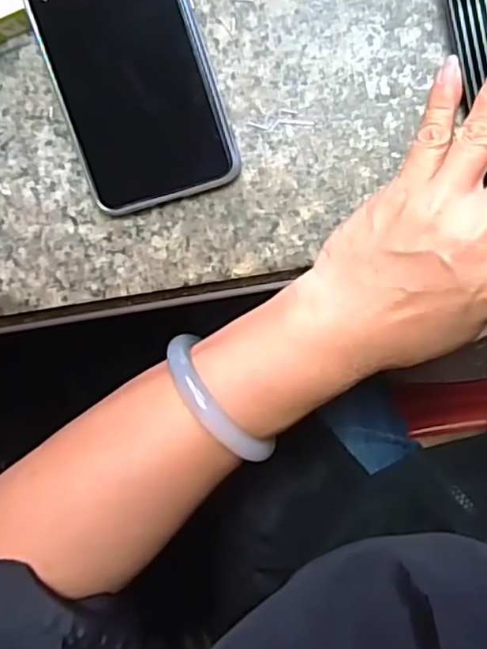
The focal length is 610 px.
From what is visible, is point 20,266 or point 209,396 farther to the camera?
point 20,266

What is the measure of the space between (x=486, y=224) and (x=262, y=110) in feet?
0.405

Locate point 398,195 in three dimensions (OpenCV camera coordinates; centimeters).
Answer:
(6.8, -5.7, 25.9)

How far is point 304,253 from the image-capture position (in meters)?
0.298

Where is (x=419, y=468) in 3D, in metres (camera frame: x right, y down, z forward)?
(0.116, 0.093, 0.408)

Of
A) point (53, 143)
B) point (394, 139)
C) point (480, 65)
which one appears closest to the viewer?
point (480, 65)

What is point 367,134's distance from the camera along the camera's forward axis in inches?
11.12

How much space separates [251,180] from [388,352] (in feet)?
0.350

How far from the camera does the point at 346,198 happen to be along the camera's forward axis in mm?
288

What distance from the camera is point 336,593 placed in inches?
11.24

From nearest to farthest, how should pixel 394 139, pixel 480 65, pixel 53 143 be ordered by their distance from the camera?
pixel 480 65 → pixel 394 139 → pixel 53 143

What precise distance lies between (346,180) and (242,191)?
2.03 inches

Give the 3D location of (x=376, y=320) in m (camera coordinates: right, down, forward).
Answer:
(0.058, -0.002, 0.262)

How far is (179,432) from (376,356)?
0.091m

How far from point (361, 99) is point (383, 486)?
10.16 inches

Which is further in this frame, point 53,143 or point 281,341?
point 53,143

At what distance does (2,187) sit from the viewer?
0.330 metres

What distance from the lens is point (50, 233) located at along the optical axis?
12.87 inches

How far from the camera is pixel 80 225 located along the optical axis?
1.059ft

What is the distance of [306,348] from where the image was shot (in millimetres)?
269

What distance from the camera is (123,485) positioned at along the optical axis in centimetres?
27.9

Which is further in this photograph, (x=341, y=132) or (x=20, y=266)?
(x=20, y=266)

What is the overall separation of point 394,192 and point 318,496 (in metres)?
0.255
